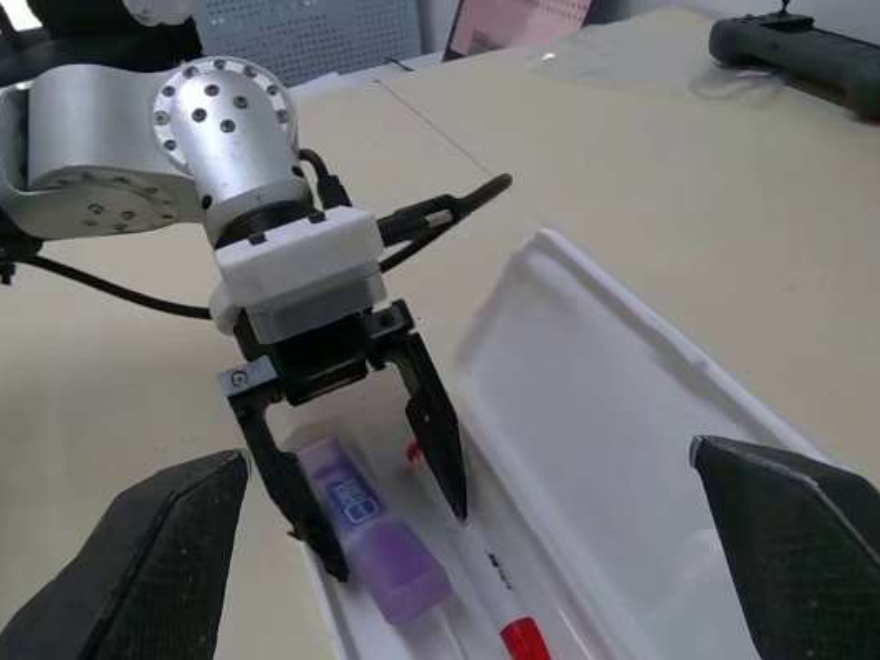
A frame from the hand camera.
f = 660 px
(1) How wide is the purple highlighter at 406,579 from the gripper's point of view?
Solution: Roughly 2.4 cm.
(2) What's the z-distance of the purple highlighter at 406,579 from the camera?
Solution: Roughly 24.1 cm.
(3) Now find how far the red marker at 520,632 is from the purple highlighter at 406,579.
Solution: Roughly 4.6 cm.
